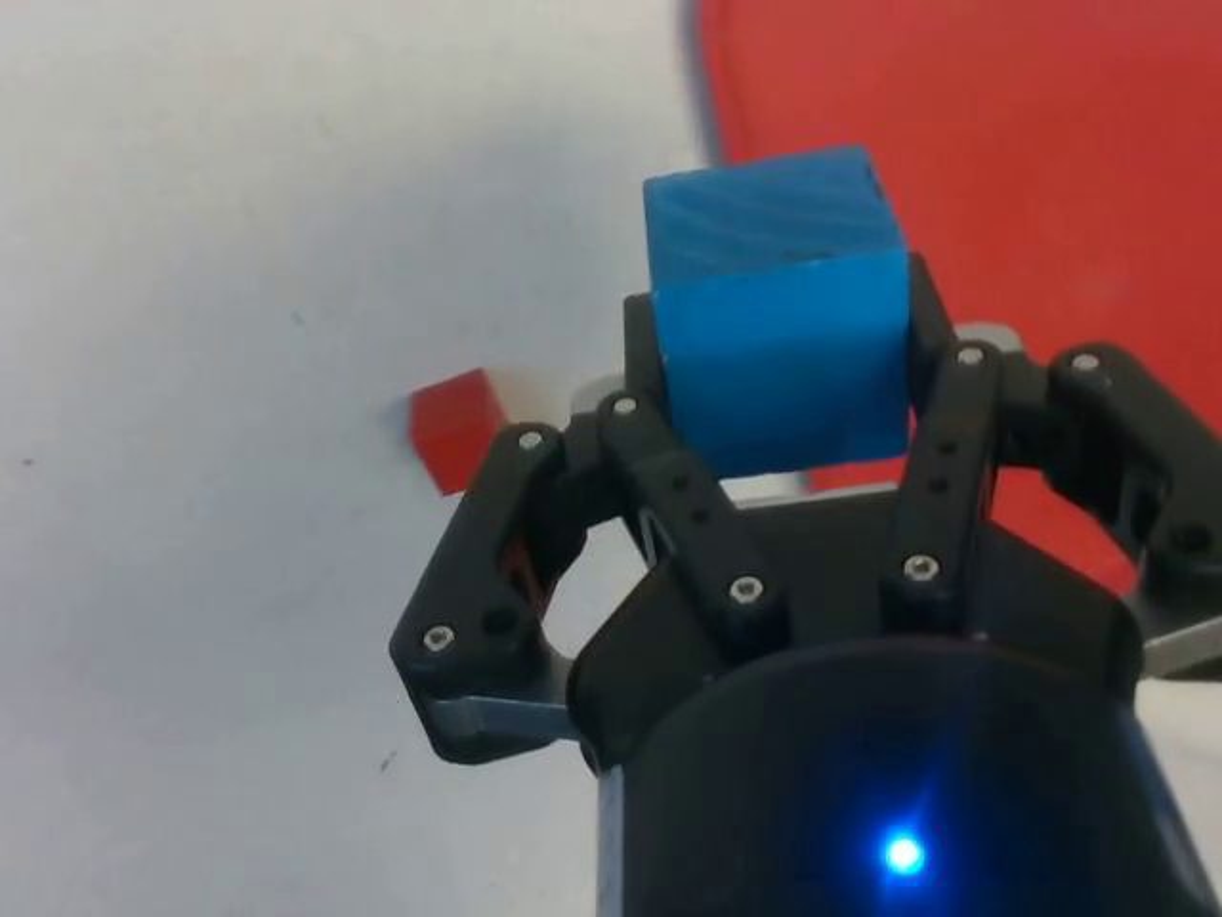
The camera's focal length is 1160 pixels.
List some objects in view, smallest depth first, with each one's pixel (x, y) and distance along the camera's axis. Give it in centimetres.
- red tray: [1054, 165]; 40.2 cm
- red cube: [453, 423]; 40.5 cm

